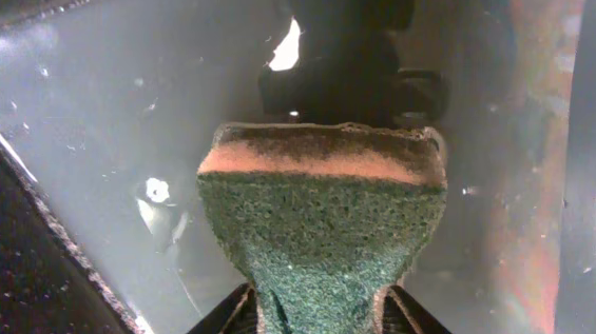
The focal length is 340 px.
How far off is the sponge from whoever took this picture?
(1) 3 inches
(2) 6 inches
(1) 3 inches
